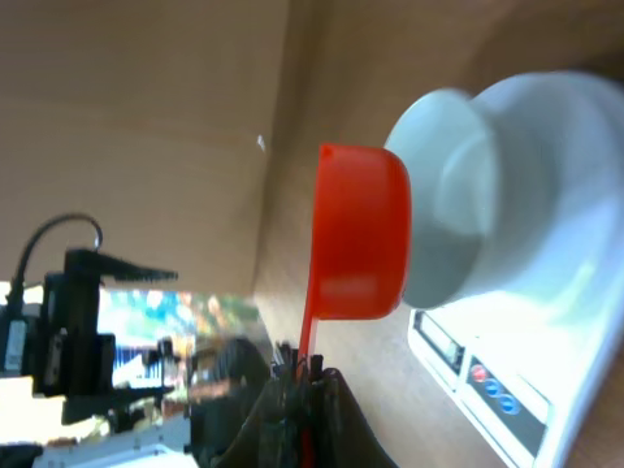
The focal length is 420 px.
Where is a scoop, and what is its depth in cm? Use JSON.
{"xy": [360, 254], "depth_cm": 10.8}
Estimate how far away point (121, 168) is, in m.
0.945
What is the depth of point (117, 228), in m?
0.982
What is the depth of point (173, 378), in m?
2.344
